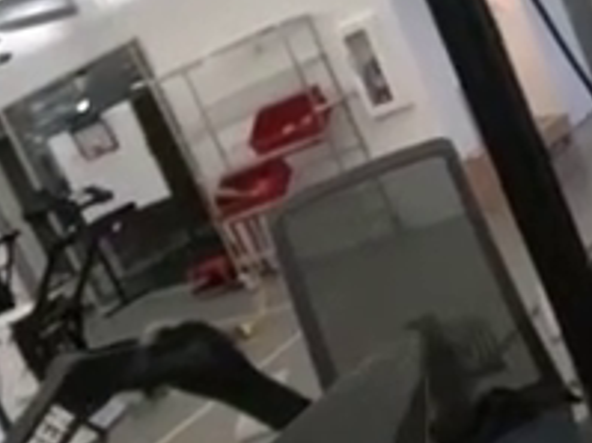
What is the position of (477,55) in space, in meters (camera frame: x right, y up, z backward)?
(0.137, 0.124, -0.709)

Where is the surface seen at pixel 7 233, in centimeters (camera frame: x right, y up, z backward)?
(-157.5, -6.3, -565.9)

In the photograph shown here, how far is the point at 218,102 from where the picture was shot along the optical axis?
18.685ft

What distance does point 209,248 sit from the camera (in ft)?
18.717

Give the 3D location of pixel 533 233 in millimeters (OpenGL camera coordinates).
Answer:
(186, -9, -735)

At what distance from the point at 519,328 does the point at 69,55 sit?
13.975 feet

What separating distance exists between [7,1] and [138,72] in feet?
2.852

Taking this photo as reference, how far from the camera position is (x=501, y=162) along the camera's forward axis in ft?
2.388

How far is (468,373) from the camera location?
82.21 inches

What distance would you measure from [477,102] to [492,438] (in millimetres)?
1391

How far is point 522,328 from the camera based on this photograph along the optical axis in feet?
6.973

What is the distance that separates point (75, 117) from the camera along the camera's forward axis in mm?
5783

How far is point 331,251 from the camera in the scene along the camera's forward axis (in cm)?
213.9

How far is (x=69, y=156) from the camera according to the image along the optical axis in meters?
5.783

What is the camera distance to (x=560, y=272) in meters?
0.732
